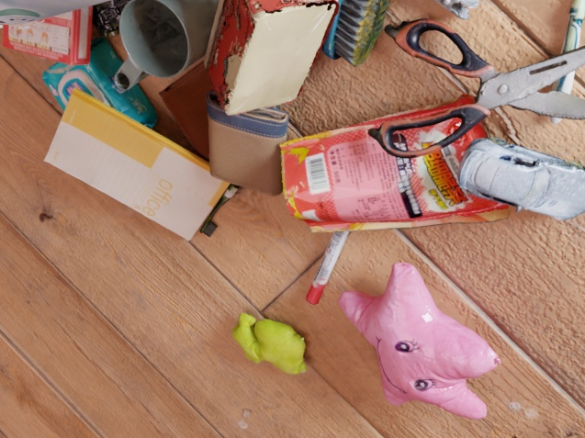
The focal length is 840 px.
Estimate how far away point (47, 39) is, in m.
0.952
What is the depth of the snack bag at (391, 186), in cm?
82.4
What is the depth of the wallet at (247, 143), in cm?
89.2
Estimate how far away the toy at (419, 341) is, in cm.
88.4
